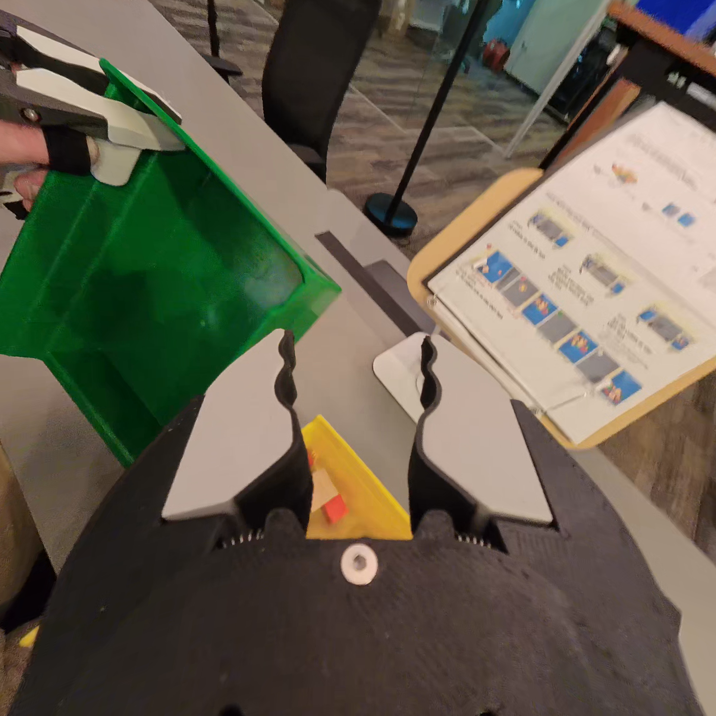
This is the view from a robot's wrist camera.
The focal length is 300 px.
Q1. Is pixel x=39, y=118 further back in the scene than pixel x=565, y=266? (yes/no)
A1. No

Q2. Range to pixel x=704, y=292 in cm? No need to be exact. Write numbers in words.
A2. Thirty-four centimetres

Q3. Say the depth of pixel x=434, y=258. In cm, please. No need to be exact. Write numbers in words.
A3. Forty-four centimetres

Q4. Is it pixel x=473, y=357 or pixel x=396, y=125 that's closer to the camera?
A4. Pixel x=473, y=357

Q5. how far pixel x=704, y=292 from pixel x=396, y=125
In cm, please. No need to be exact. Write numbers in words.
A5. Three hundred fifty centimetres

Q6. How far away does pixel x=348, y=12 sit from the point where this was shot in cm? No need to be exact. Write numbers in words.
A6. Ninety-four centimetres

